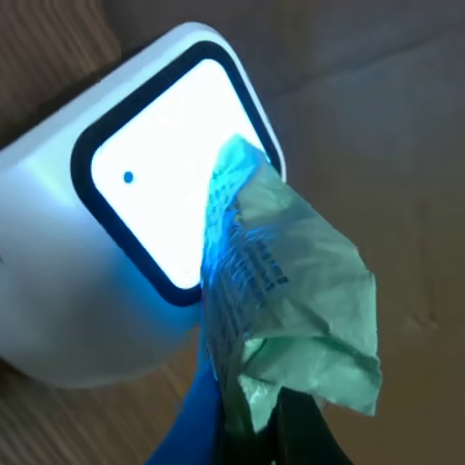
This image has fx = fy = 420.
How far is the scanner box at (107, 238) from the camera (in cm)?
13.5
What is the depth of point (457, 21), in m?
0.172
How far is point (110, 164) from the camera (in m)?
0.123
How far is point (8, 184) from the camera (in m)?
0.108
